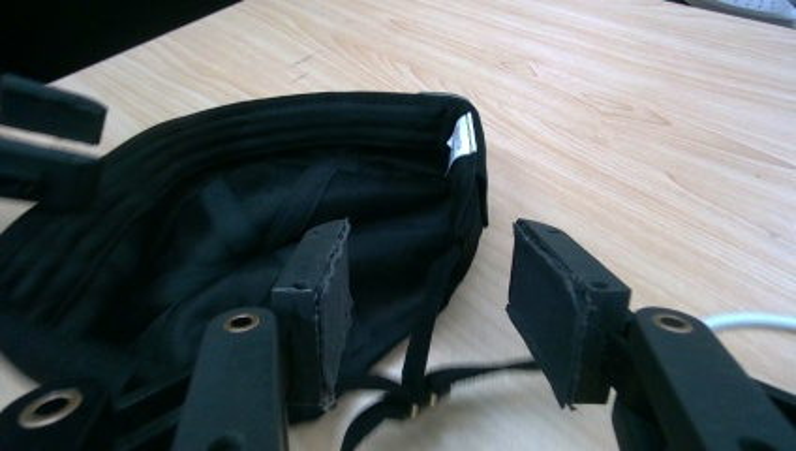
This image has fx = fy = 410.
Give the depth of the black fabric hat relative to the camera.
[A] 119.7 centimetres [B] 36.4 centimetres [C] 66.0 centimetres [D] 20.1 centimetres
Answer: D
